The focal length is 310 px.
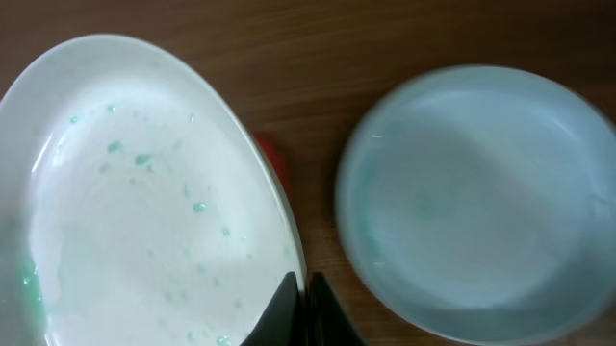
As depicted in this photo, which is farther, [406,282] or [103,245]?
[406,282]

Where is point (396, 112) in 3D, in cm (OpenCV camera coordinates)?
(6.5, -4.2, 22.4)

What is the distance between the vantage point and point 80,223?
0.403 ft

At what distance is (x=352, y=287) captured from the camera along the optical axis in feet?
0.77

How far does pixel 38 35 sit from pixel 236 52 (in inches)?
8.41

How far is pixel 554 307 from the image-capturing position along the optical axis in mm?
202

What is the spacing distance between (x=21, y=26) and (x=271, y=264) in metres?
0.40

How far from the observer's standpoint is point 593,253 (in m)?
0.20

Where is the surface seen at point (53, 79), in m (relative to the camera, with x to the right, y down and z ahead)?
(-0.094, -0.035, 0.115)

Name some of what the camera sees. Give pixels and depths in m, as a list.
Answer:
- white plate (145, 211): 0.111 m
- side plate (472, 203): 0.218 m

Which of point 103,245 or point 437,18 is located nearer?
point 103,245

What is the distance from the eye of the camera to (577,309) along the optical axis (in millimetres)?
199

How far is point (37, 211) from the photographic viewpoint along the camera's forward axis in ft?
0.43

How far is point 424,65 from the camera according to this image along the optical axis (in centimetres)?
23.8

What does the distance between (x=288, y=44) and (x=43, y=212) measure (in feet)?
0.67

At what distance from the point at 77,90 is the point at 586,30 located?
0.31 metres

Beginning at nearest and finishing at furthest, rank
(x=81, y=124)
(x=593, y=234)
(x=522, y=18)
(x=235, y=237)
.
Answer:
(x=235, y=237)
(x=81, y=124)
(x=593, y=234)
(x=522, y=18)

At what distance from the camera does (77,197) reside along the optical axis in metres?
0.12
